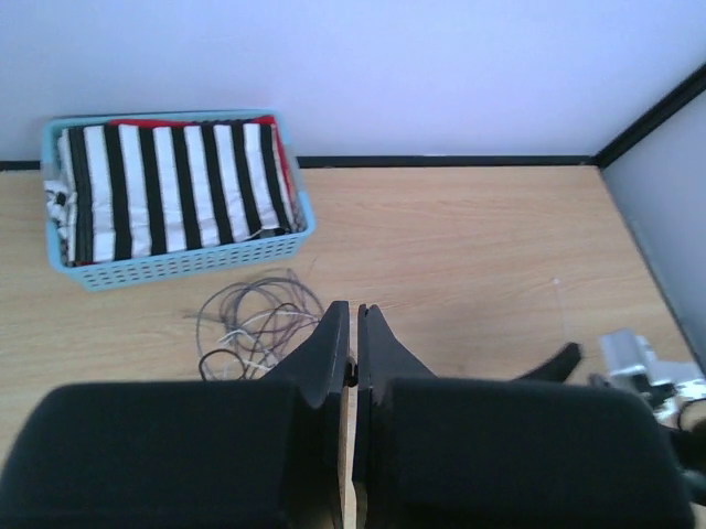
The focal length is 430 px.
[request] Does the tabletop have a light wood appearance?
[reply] Yes, it does.
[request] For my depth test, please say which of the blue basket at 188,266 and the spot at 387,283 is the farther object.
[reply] spot at 387,283
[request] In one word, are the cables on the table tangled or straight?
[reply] Tangled
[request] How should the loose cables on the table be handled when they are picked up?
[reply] They should be gathered gently and lifted slowly so that they do not knot or snag.
